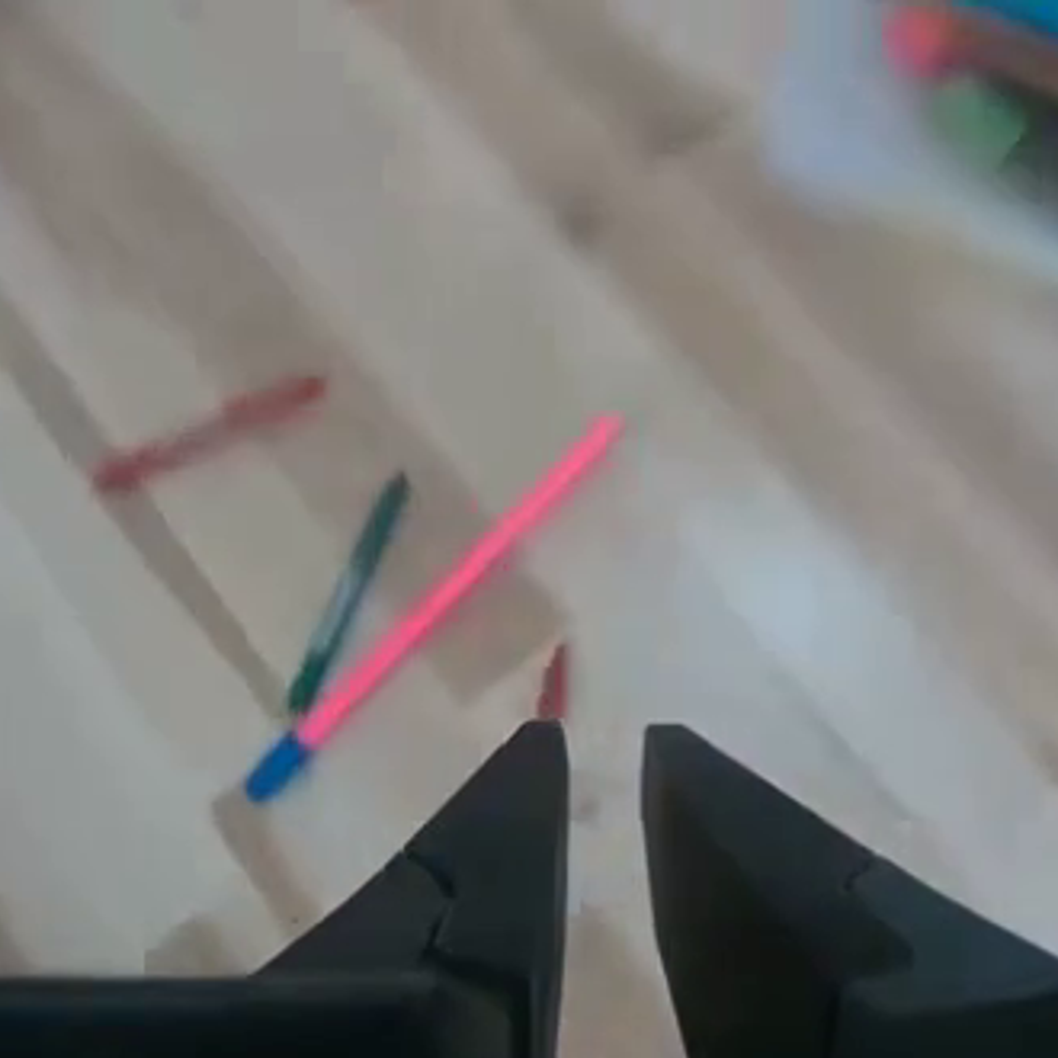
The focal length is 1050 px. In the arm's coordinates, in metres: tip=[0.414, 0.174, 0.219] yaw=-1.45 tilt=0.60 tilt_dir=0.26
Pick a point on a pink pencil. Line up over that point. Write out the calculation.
Pink pencil: at (286, 758)
Spot straight below the gripper: (606, 806)
Error right in the picture ≈ -0.103 m
Error up in the picture ≈ 0.015 m
Picture right, in the arm's axes = (cos(yaw), sin(yaw)) = (cos(-1.45), sin(-1.45)) = (0.121, -0.993)
Picture up, in the arm's axes = (-sin(yaw), cos(yaw)) = (0.993, 0.121)
Move = error right · picture right + error up · picture up = -0.103 · (0.121, -0.993) + 0.015 · (0.993, 0.121) = (0.002, 0.104) m
Target = tip + move = (0.414, 0.174) + (0.002, 0.104) = (0.416, 0.278) m
Length of the move = √(0.002² + 0.104²) = 0.104 m
Lined up before moving (within 0.02 m)? 0.104 ≥ 0.02, so no
